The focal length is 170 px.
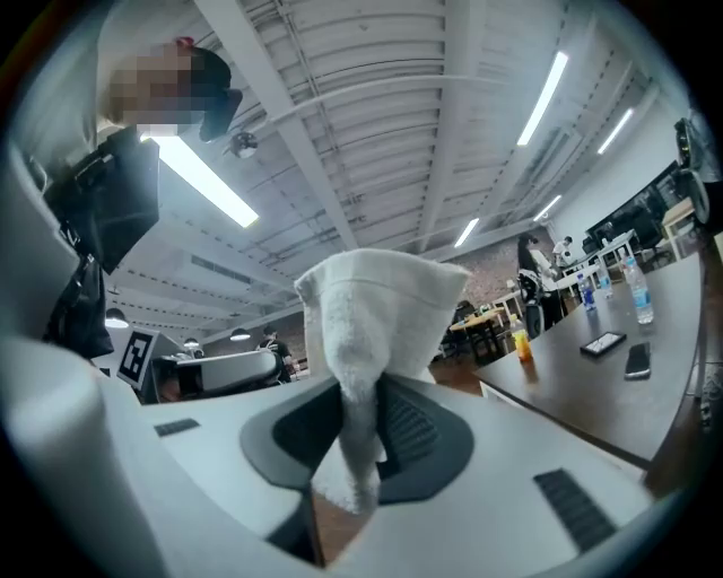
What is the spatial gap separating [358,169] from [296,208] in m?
1.024

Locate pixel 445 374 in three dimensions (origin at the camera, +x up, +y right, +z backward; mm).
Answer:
(-1602, 1519, -2726)

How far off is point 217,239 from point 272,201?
1.159m

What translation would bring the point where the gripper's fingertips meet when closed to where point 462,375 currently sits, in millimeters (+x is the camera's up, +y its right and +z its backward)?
(-1409, 1653, -2270)

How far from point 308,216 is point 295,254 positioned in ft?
3.678

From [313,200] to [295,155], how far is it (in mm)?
991

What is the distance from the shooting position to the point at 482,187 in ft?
9.611

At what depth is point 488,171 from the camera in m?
2.445

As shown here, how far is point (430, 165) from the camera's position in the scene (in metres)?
2.147

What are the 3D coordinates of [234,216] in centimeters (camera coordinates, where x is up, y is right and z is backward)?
(64.8, -117.4, -127.7)

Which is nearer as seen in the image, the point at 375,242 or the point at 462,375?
the point at 462,375

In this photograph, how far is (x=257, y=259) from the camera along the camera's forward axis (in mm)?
3007

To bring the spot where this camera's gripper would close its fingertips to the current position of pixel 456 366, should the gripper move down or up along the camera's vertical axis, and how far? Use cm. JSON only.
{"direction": "down", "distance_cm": 149.9}

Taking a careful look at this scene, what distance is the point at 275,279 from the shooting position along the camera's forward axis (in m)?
3.577

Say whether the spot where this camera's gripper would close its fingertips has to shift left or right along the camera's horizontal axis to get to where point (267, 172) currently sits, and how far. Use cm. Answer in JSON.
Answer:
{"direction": "left", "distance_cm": 107.2}

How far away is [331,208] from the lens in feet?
6.699

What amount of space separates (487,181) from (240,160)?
13.879 ft

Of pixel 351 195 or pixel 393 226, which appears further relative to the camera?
pixel 393 226

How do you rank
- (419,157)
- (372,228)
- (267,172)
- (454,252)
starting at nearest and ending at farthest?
(267,172)
(419,157)
(372,228)
(454,252)

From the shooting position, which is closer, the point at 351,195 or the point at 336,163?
the point at 336,163

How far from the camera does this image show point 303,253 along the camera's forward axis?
11.225ft

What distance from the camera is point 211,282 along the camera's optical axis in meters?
2.531

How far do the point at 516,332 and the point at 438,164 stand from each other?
239.4cm

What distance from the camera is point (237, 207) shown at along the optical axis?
4.017ft

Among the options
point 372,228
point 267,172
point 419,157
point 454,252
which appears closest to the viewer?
point 267,172

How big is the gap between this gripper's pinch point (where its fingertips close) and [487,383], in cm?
81.9

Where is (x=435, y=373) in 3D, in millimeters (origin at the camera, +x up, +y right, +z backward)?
(-1707, 1439, -2993)
